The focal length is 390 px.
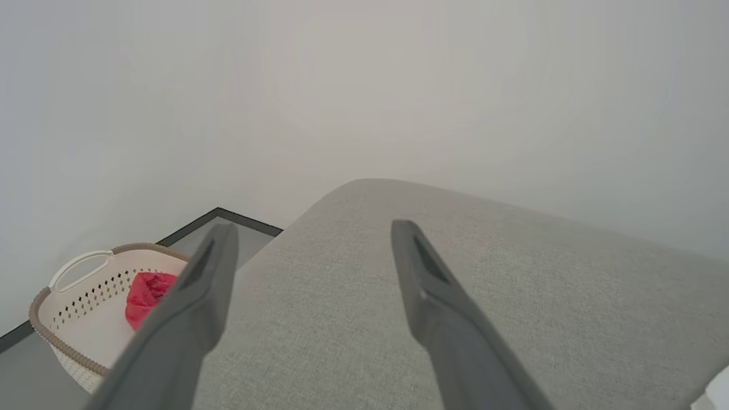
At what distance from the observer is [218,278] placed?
0.08 m

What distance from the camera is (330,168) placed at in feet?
2.98

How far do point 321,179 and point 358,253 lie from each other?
0.55 meters

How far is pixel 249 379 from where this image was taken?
11.05 inches

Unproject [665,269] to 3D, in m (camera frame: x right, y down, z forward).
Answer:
(0.297, 0.064, 0.419)

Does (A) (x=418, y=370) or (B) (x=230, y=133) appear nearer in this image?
(A) (x=418, y=370)

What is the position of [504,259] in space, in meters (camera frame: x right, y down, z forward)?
(0.136, 0.053, 0.409)

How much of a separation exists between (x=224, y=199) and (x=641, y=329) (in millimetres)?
990

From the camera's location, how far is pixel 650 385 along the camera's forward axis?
0.964 ft

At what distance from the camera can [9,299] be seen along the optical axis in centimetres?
60.3

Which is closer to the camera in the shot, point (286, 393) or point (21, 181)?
point (286, 393)

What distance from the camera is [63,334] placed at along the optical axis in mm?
576

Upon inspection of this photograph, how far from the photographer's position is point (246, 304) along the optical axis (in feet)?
1.12

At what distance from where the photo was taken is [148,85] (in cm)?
75.0

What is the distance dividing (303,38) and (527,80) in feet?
1.40

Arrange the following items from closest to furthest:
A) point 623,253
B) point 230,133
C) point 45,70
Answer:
1. point 623,253
2. point 45,70
3. point 230,133

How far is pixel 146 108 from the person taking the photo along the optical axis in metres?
0.77

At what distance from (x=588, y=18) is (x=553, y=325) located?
1.611 feet

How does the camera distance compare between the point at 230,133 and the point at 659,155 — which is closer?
the point at 659,155

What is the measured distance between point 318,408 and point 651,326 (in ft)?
0.90

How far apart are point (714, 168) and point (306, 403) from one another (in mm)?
715

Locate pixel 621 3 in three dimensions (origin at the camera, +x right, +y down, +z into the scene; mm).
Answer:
(372, -291, 568)

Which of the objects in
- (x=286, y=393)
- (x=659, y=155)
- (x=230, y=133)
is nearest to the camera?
(x=286, y=393)
